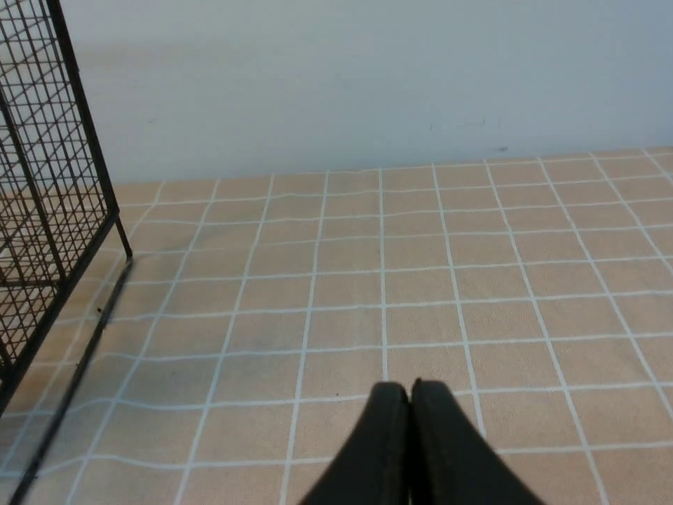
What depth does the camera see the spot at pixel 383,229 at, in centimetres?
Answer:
Approx. 50.3 centimetres.
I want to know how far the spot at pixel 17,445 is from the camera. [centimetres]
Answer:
Approx. 35.2 centimetres.
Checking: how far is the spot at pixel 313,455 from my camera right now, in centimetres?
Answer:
Approx. 32.0 centimetres.
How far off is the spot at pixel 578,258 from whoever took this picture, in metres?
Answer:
Approx. 0.441 metres.
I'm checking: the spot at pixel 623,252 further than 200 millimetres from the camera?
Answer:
Yes.
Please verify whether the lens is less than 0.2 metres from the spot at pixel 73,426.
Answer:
No.
